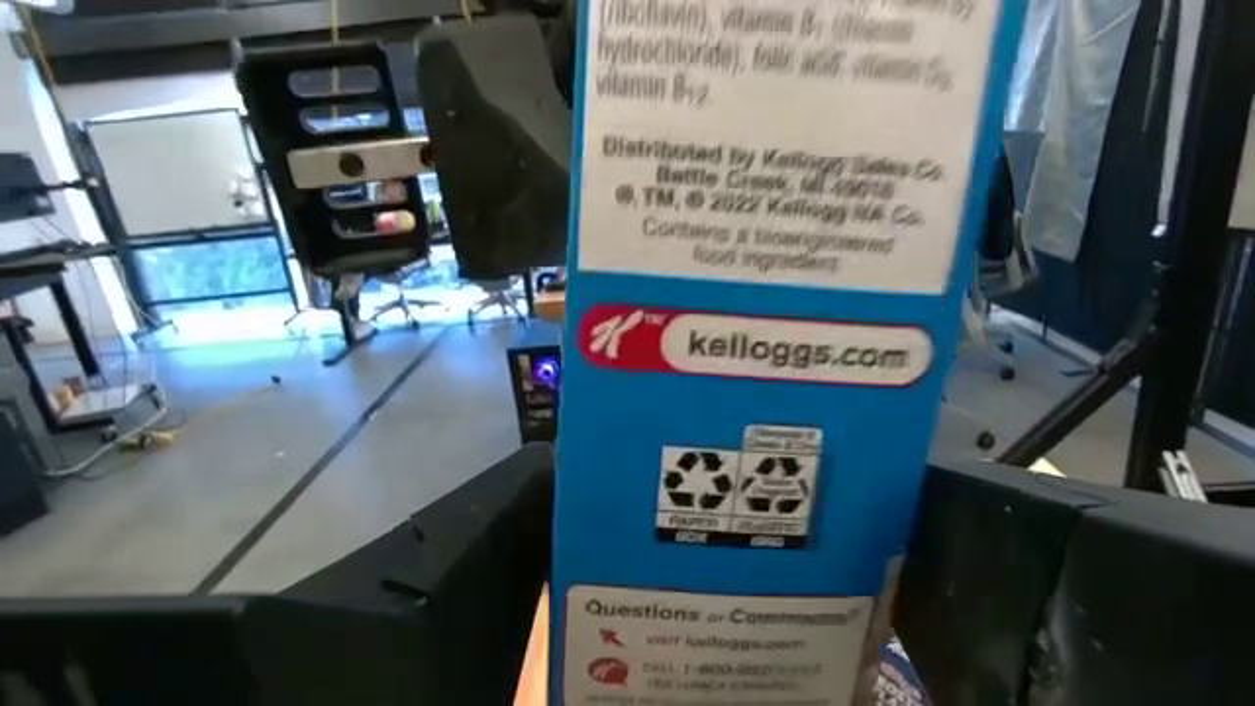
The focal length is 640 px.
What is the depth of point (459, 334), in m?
4.321
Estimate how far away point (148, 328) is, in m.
4.345
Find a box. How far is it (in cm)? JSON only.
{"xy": [791, 120], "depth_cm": 6.3}
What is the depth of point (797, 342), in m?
0.070
